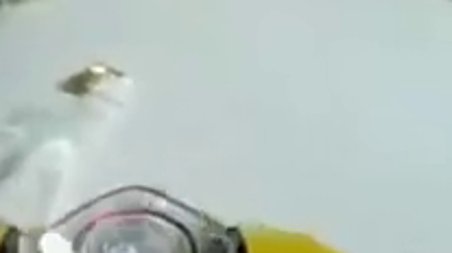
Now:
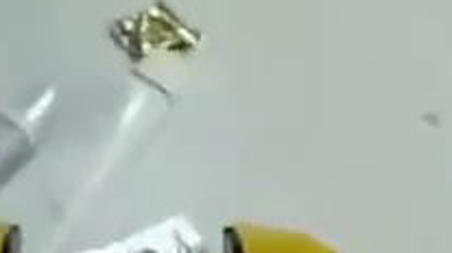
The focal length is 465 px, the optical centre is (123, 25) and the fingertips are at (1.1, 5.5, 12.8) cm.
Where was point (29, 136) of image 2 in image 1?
[18, 142]
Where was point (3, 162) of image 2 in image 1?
[2, 162]
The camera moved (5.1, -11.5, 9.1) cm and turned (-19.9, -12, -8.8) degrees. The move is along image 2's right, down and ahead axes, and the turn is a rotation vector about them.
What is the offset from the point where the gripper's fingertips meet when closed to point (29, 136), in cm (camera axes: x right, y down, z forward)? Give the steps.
In image 1: (18, 142)
Lens distortion: small
Without the rotation = (18, 142) rotated by (19.9, 12, 8.8) degrees = (115, -32)
Shift in y = -32 - 136 = -168 px
Pixels from centre = -32 - 25 = -57 px
Depth = (focal length * move down - pixels from centre * move ahead) / shift = (465 * (-11.5) - (-57) * 9.1) / (-168) = (-5347.5 - (-518.7)) / (-168) = -4828.8 / (-168) = 28.7 cm
Right of the camera ≈ -6.0 cm
Down from the camera ≈ 7.1 cm
Offset = (right, down, depth) - fingertips = (-6.0, 7.1, 28.7) - (1.1, 5.5, 12.8) = (-7.1, 1.6, 15.9) cm
Would closing now pinch that exact spot? no
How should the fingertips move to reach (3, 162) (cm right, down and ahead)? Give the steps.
In image 1: (2, 162)
Lens distortion: noticeable, but triangulation still works here
Without the rotation = (2, 162) rotated by (19.9, 12, 8.8) degrees = (99, -16)
Shift in y = -16 - 162 = -178 px
Pixels from centre = -16 - 25 = -41 px
Depth = (focal length * move down - pixels from centre * move ahead) / shift = (465 * (-11.5) - (-41) * 9.1) / (-178) = (-5347.5 - (-373.1)) / (-178) = -4974.4 / (-178) = 27.9 cm
Right of the camera ≈ -7.7 cm
Down from the camera ≈ 8.7 cm
Offset = (right, down, depth) - fingertips = (-7.7, 8.7, 27.9) - (1.1, 5.5, 12.8) = (-8.8, 3.2, 15.1) cm
Would closing now pinch that exact spot? no
